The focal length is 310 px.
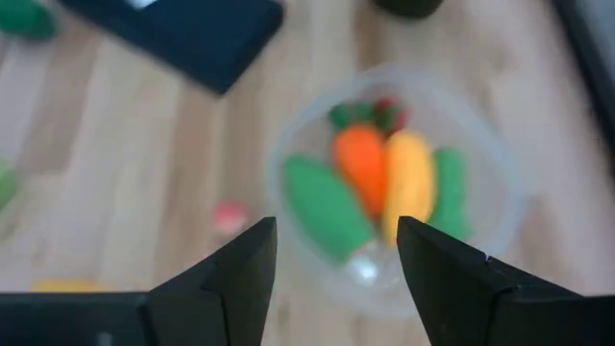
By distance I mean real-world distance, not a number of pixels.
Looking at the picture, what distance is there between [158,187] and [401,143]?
8.12 inches

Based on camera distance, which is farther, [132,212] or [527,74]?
[527,74]

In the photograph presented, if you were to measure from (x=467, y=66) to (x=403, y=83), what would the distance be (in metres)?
0.106

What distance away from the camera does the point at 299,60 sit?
1.046ft

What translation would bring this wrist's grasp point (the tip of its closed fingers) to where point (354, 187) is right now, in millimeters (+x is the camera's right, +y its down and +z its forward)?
(24, -9, 126)

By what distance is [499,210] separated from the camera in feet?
0.765

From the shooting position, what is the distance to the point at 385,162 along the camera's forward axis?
0.767 ft

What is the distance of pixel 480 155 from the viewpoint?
0.246 meters

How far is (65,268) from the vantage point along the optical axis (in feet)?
0.798

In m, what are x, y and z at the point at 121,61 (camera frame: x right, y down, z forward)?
(-0.189, -0.115, 0.314)

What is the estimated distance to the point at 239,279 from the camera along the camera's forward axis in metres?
0.066

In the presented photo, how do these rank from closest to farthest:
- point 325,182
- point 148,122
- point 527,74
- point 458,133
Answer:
point 325,182, point 458,133, point 148,122, point 527,74

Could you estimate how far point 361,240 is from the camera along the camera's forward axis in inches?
8.26

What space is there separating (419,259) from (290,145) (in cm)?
20.9

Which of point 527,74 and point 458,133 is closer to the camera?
point 458,133

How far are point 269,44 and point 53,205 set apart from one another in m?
0.246

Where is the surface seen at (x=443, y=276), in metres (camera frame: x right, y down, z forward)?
(0.033, 0.025, 0.076)

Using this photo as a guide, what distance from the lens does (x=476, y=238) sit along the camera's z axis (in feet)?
0.751

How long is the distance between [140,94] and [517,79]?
37.6 cm

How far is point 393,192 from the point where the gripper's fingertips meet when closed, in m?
0.128

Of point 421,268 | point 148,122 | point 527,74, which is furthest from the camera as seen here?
point 527,74

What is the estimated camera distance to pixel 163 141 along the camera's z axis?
0.283 m

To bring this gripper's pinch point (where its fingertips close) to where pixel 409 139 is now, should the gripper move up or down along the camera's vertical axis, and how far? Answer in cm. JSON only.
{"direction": "up", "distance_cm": 4.6}

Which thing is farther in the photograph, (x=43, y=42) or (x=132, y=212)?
(x=43, y=42)

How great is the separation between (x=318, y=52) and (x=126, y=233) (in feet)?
0.808

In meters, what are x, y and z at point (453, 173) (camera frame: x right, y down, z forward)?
(0.114, -0.001, 0.245)

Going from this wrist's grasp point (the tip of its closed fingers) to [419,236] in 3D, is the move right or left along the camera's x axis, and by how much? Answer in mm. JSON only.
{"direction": "right", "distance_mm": 21}
